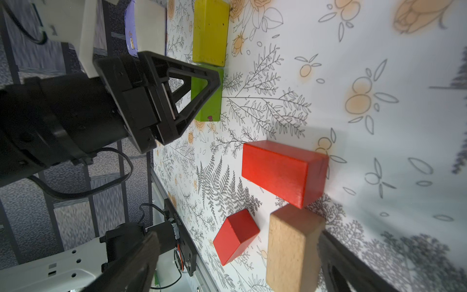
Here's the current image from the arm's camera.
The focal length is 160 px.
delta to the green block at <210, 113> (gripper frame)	Left: 34 millimeters, up: 32 millimeters, forward: 139 millimeters
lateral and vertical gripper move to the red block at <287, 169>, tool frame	Right: 33 millimeters, up: 27 millimeters
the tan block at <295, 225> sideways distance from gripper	Right: 40 millimeters
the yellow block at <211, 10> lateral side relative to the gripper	Left
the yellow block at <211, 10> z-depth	172 millimeters
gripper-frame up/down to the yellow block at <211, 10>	Up: 131 millimeters
